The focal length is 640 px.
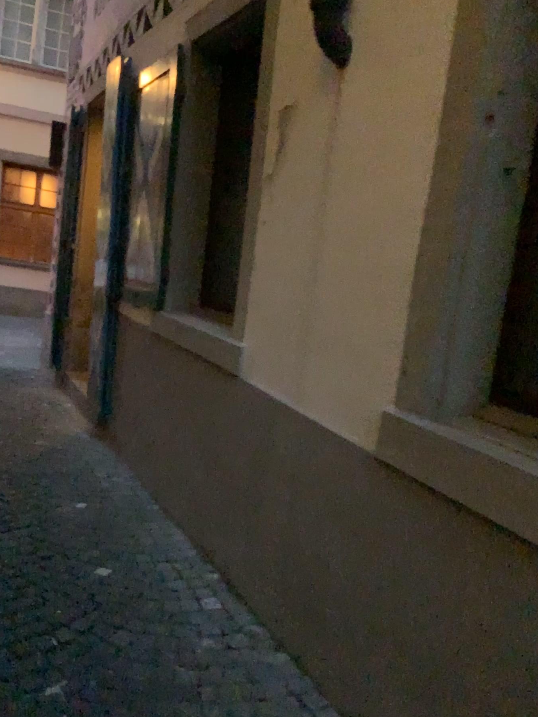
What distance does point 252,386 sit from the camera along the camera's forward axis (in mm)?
2742

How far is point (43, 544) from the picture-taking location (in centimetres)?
300

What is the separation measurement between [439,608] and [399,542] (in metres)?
0.21

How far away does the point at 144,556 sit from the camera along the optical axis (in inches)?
117

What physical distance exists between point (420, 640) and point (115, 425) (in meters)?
3.36

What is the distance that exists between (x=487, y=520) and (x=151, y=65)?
387 centimetres

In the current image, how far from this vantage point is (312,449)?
7.47ft

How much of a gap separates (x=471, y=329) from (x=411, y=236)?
0.33m

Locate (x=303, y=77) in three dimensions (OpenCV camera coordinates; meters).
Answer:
(0.14, -1.10, 2.51)

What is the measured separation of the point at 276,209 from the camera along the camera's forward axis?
2.65m

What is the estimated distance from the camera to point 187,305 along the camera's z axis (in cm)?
378

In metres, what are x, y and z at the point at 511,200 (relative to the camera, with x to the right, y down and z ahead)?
(0.67, -0.44, 1.77)

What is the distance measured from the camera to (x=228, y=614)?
2.57 meters

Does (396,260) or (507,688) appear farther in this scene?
(396,260)

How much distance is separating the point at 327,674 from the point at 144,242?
9.60ft

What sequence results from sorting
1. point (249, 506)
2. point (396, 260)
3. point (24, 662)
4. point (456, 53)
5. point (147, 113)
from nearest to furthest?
1. point (456, 53)
2. point (396, 260)
3. point (24, 662)
4. point (249, 506)
5. point (147, 113)

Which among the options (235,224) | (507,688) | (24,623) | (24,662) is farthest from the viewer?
(235,224)

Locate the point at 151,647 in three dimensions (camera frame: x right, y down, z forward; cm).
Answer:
(-42, 104, 230)

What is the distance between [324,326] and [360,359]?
0.25 m

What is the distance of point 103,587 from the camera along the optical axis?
2.67 metres

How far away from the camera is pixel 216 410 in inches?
120

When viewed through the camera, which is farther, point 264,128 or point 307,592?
point 264,128

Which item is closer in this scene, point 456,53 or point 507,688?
point 507,688
